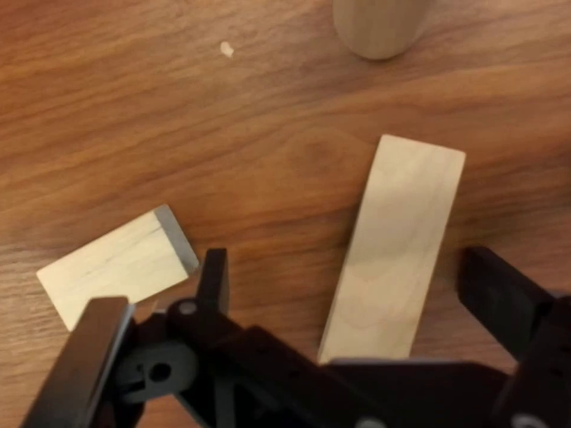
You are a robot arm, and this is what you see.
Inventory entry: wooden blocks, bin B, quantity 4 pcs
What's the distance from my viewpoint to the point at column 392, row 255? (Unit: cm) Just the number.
16.3
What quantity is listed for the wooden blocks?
4 pcs
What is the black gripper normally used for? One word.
Grasping
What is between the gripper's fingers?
A long, pale wooden block is between the gripper's fingers.
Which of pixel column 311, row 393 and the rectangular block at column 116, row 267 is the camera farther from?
rectangular block at column 116, row 267
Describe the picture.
A black robot gripper is held over a wood-grain surface with several pale wooden pieces on it.
